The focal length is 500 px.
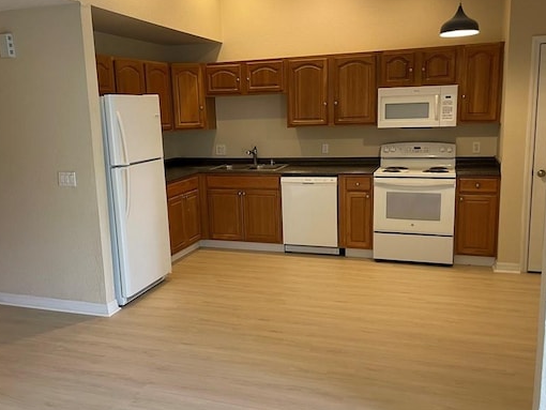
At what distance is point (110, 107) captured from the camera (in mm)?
3688

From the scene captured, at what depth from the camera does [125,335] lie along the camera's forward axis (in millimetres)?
3532

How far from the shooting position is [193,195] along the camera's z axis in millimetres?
5502

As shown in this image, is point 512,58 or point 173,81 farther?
point 173,81

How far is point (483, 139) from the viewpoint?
17.0 ft

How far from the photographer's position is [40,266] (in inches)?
156

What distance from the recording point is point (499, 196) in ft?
15.3

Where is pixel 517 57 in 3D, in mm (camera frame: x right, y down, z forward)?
(2116, -1281, 4416)

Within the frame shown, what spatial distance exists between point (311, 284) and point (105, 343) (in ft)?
6.11

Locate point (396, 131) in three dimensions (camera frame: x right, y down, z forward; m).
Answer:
(1.33, -0.80, 5.44)

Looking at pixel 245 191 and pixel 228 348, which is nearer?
pixel 228 348

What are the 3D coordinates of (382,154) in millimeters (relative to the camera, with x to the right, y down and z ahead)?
(1175, -541, 5418)

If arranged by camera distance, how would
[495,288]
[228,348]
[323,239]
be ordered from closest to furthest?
[228,348], [495,288], [323,239]

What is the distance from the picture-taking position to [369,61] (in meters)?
5.10

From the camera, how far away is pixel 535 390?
2.09 m

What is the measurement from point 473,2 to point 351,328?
3472 millimetres

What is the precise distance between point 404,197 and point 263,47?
2324 millimetres

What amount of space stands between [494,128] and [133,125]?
3557 mm

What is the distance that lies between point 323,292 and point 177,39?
311 centimetres

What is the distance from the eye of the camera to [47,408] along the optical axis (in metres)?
2.67

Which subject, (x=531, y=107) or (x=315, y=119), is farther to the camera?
(x=315, y=119)

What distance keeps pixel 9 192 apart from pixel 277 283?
239cm

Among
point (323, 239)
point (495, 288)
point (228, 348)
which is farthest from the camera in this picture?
point (323, 239)
